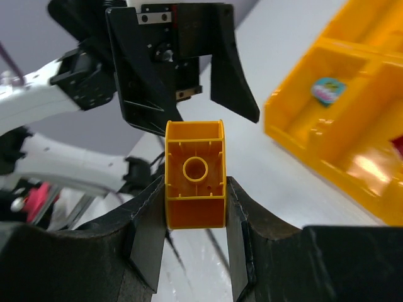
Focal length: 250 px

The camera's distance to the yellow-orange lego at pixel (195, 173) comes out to 14 cm.
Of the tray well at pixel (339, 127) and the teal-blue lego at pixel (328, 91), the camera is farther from the teal-blue lego.
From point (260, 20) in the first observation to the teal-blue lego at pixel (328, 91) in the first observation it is 37 cm.
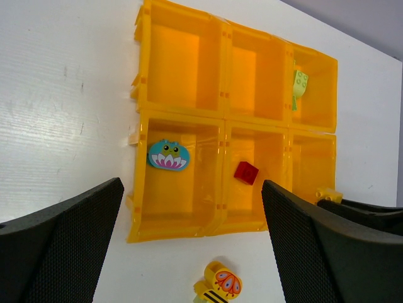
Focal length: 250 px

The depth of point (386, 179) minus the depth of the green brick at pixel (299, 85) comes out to 16 cm.
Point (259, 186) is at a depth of 44 cm.
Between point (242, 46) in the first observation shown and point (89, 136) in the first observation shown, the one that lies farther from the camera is point (89, 136) in the first observation shown.
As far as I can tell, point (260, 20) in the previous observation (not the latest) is 68 cm from the camera.
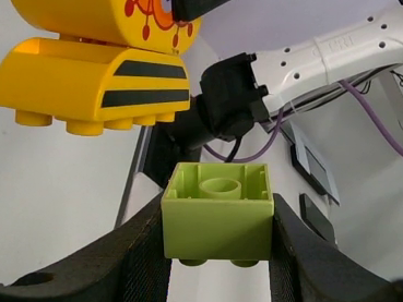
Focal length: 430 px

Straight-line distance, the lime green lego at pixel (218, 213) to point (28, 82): 6 cm.
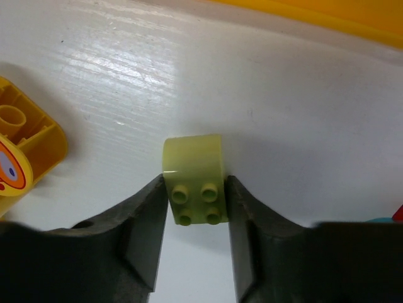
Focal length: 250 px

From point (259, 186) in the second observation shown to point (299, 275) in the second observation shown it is 35 cm.
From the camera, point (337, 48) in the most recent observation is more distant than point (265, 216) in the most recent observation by 3 cm.
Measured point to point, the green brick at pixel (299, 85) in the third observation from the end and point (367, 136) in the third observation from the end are 27 cm apart.
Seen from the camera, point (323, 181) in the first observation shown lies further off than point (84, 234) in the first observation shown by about 34 cm.
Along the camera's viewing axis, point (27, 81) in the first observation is 33 cm out.
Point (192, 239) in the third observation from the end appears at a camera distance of 41 cm.
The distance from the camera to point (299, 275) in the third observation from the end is 9 cm.
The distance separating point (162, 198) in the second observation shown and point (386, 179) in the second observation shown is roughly 61 cm.
